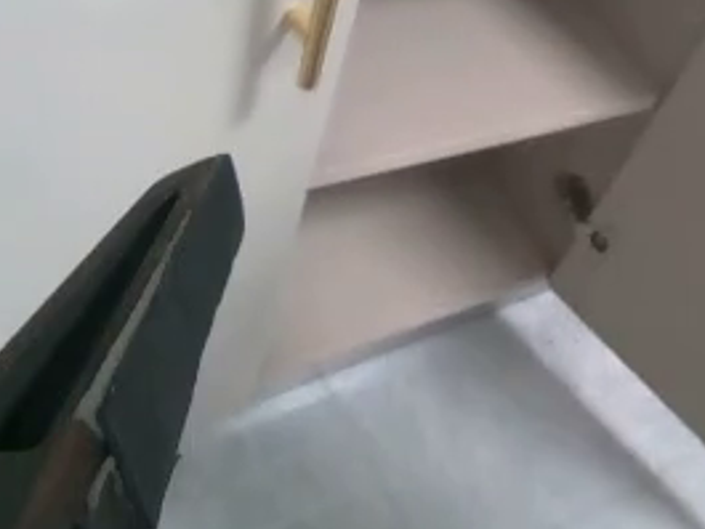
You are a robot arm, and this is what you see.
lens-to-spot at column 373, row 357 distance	1032 mm.
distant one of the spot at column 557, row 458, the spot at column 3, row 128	The spot at column 557, row 458.
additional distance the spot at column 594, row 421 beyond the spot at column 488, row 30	268 mm.
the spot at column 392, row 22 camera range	764 mm.
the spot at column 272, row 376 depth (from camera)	842 mm.
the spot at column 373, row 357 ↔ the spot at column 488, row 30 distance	416 mm.
